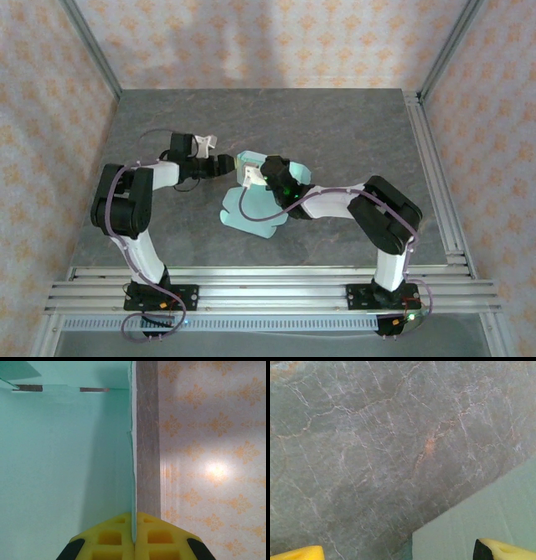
Between the box located at (498,513) and the point at (448,454), the one that comes first in depth is the box located at (498,513).
Looking through the camera, the point at (423,449) is about 17.7 centimeters away.
The range offset of the point at (410,505) beyond the point at (282,476) is 5.5 centimeters.
The depth of the point at (518,414) minus the depth of the point at (472,498) comes out to 23.0 centimeters.
